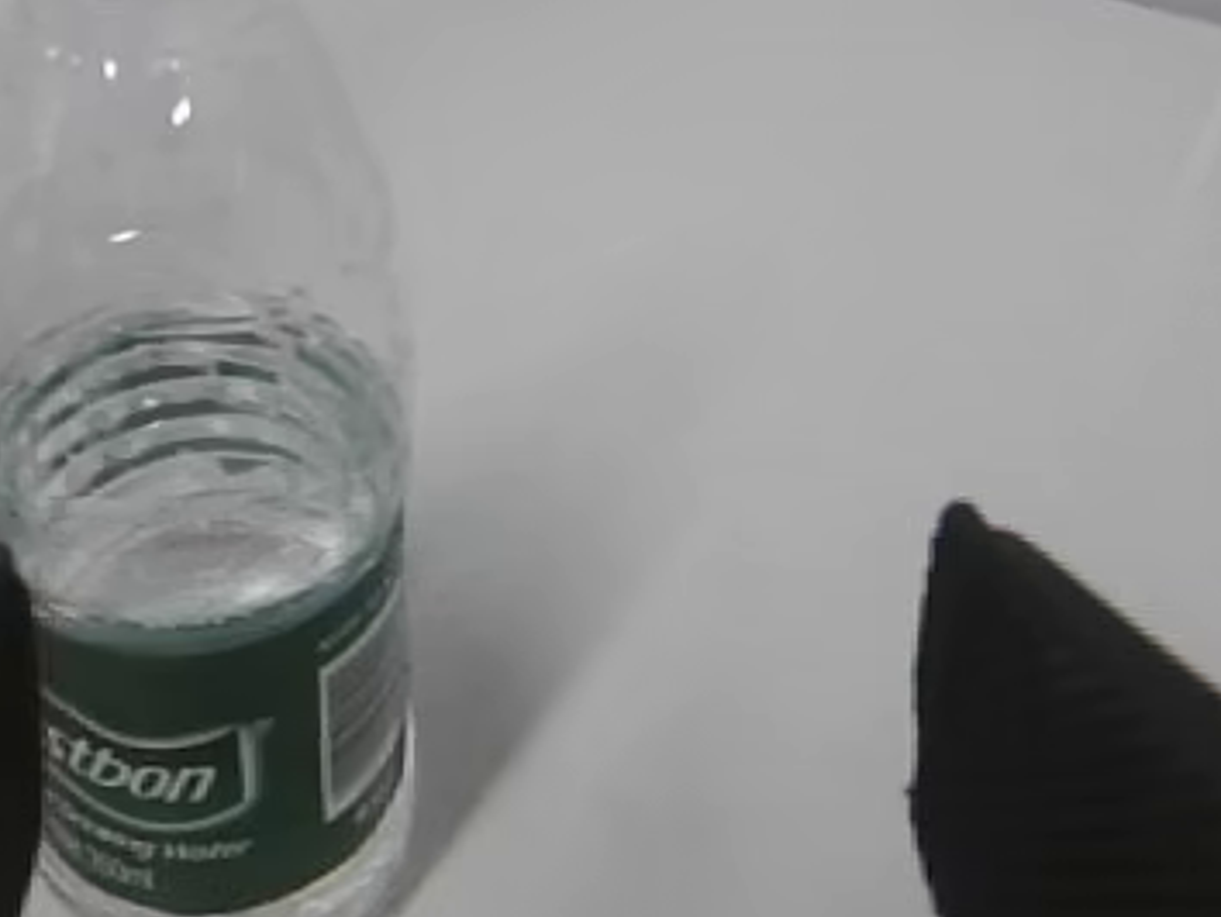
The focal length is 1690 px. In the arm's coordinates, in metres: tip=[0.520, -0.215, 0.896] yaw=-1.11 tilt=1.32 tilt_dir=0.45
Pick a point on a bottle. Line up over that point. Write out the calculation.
Bottle: at (187, 563)
Going straight down, the gripper lands: below the picture
Offset right in the picture ≈ -0.029 m
Offset up in the picture ≈ 0.054 m
Picture right, in the arm's axes = (cos(yaw), sin(yaw)) = (cos(-1.11), sin(-1.11)) = (0.445, -0.896)
Picture up, in the arm's axes = (-sin(yaw), cos(yaw)) = (0.896, 0.445)
Move = offset right × picture right + offset up × picture up = -0.029 × (0.445, -0.896) + 0.054 × (0.896, 0.445) = (0.035, 0.050) m
Target = tip + move = (0.520, -0.215) + (0.035, 0.050) = (0.555, -0.165) m
Distance to move = √(0.035² + 0.050²) = 0.061 m
Lined up to begin with (within 0.02 m)? 0.061 ≥ 0.02, so no
